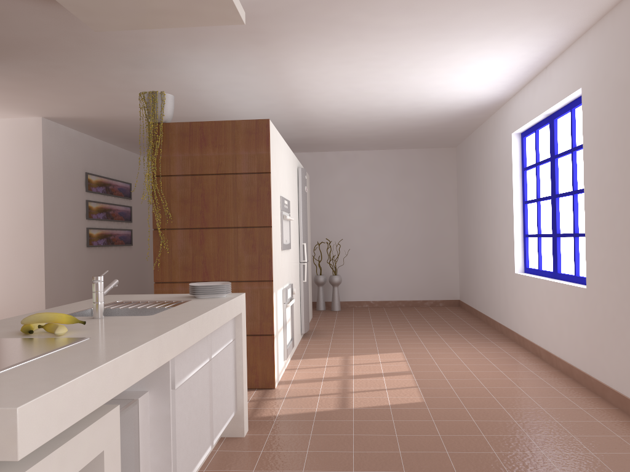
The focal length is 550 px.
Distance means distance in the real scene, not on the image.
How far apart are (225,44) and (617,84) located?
2.58 meters

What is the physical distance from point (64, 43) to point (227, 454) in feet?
9.66

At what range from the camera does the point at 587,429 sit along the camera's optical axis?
3052mm

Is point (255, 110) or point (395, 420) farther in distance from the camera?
point (255, 110)

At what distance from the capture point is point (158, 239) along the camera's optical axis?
13.4 ft

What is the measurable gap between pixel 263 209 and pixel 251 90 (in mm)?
1574

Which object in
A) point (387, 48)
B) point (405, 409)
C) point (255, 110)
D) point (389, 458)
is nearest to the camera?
point (389, 458)

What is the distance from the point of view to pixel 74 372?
129 centimetres

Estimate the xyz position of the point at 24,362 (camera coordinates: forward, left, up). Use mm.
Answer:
(1400, 744, -324)

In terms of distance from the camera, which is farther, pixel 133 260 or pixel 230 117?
pixel 133 260

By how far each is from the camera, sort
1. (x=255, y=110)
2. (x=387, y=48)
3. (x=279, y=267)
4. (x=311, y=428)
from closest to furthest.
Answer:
(x=311, y=428), (x=387, y=48), (x=279, y=267), (x=255, y=110)

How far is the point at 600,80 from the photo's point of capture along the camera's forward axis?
3.59m

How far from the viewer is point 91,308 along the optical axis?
102 inches

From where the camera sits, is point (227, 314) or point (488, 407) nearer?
point (227, 314)

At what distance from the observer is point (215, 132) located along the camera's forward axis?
406 cm

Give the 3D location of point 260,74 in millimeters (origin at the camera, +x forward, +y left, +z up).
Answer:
(4593, 458, 1360)

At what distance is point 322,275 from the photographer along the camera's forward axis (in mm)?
8524

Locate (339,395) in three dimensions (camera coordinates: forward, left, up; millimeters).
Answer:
(3828, -175, -1120)

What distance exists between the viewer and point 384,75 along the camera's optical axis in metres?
4.69

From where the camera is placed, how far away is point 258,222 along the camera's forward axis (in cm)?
404

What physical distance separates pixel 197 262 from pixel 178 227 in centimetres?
30

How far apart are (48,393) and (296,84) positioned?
4.17m

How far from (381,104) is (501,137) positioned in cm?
141
